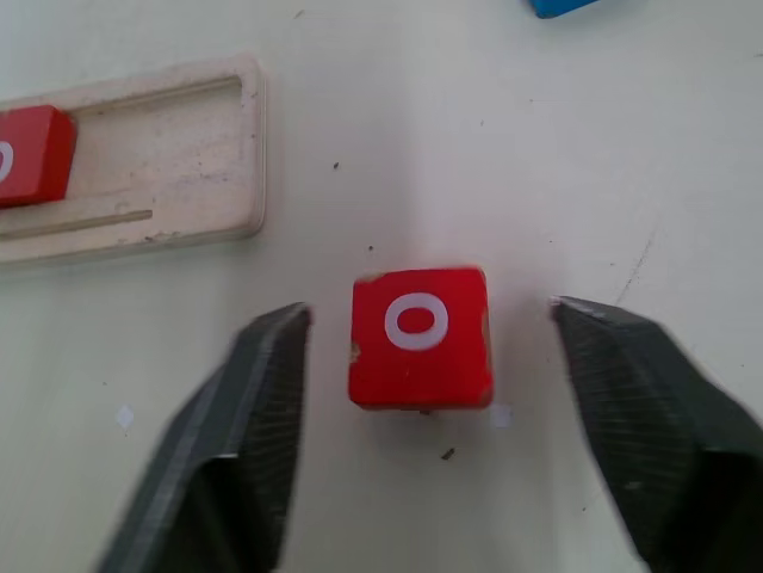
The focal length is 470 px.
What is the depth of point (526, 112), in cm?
12.8
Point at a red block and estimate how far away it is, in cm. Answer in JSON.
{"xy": [420, 321], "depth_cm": 10.2}
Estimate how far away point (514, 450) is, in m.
0.10
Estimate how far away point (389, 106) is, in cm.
13.6
